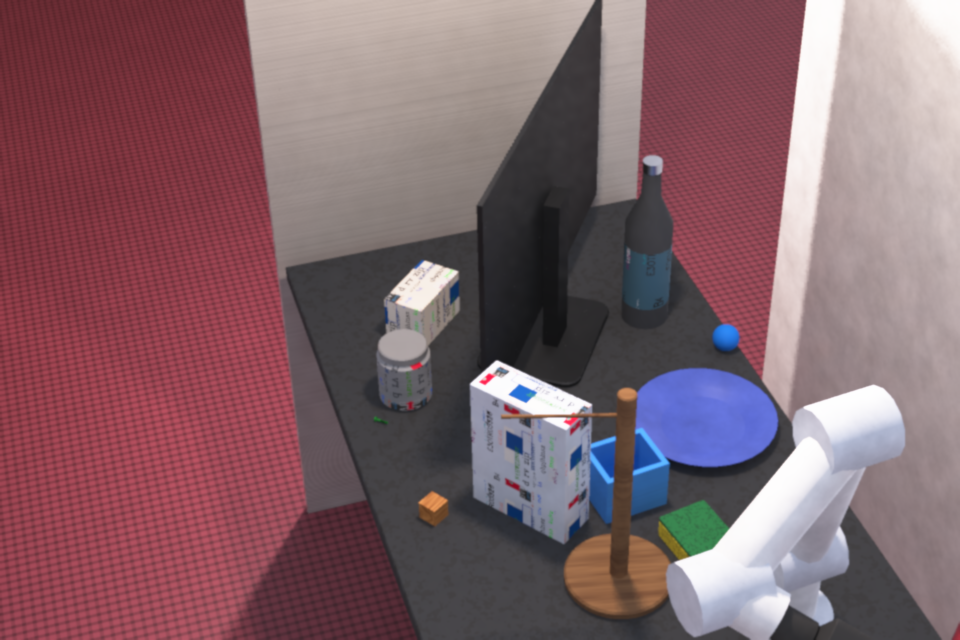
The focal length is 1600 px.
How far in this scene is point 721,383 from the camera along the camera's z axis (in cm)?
248.0

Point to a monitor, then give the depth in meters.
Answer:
(540,226), 2.414 meters

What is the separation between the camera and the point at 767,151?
415.7 centimetres

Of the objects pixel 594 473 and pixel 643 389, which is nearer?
pixel 594 473

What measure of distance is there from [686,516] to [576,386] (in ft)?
1.146

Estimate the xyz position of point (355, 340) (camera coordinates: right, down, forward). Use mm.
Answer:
(-202, 33, 2603)

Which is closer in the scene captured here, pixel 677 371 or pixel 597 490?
pixel 597 490

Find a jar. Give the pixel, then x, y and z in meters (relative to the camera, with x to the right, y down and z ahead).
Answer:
[404, 370], at (-0.114, 0.076, 2.409)

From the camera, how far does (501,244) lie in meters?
2.212

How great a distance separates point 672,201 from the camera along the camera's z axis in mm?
3987

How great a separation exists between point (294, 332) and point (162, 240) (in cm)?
112.9

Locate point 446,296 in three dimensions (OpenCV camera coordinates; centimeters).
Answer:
(-5.4, -3.8, 259.5)

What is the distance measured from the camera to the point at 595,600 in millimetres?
2140

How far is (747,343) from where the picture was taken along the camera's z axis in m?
3.548

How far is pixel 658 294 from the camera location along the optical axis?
2571mm

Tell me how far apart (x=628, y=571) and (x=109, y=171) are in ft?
7.860

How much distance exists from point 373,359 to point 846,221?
2.873 ft

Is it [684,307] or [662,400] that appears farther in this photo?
[684,307]

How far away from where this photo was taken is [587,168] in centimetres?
266.0
